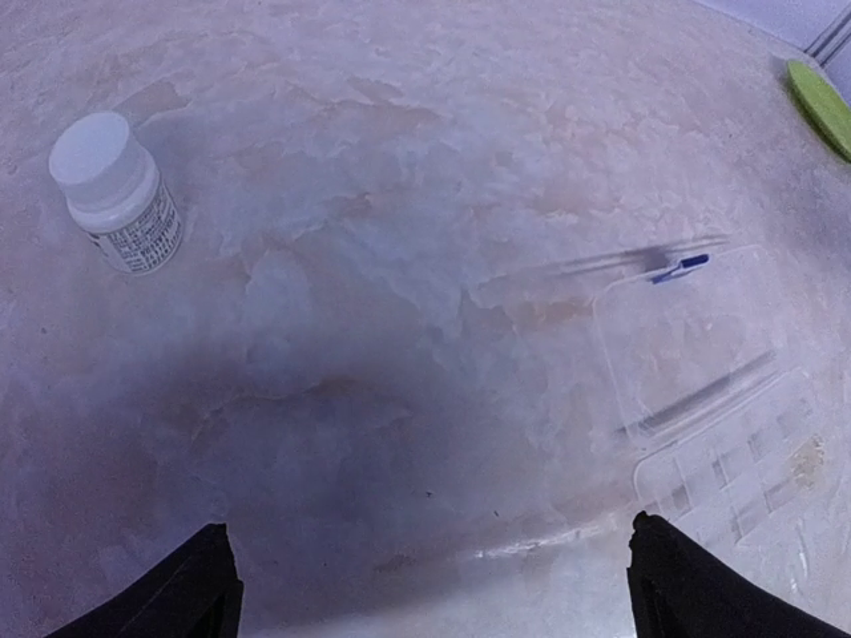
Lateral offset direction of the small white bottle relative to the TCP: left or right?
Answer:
left
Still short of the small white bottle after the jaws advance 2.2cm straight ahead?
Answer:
yes
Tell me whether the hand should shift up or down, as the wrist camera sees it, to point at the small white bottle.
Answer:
up
